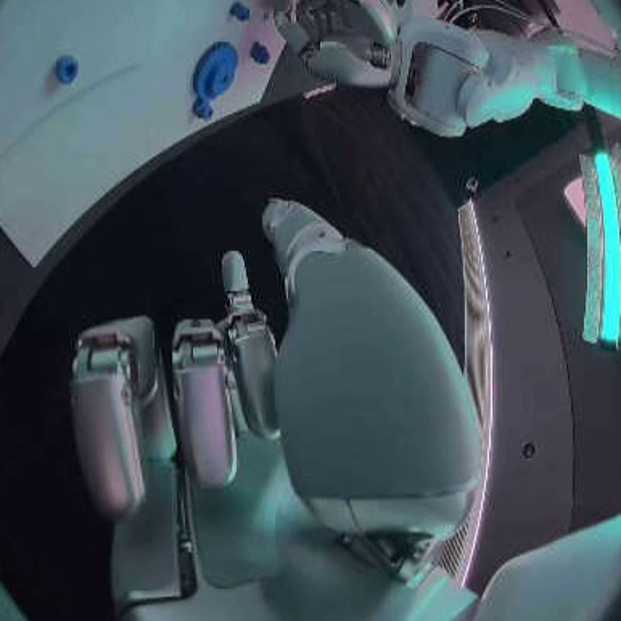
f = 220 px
What's the z-distance of the spot at [163, 161] from the camera? Report lengths in cm. Just the number.
21.2
Which has the lower depth value, the spot at [256, 90] or the spot at [115, 201]?
spot at [115, 201]
Need the closer of the spot at [407, 190] and the spot at [306, 86] to the camera.
spot at [306, 86]
Please tell me whether the spot at [464, 224] or the spot at [415, 211] is farther from the camera.
spot at [464, 224]
